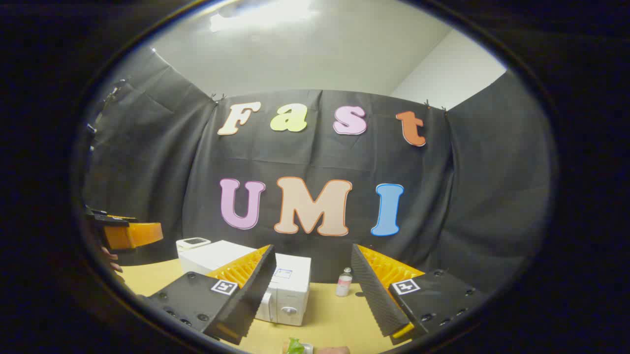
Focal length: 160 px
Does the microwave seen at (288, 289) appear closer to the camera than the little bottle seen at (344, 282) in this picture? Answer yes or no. Yes.
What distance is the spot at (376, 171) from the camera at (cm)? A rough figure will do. About 80 centimeters.
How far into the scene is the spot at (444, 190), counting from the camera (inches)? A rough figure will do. I'd estimate 29 inches.
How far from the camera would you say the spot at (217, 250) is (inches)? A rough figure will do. Maybe 18 inches.
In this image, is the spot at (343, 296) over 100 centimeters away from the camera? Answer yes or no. No.
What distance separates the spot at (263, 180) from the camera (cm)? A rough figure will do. It's 81 centimeters away.
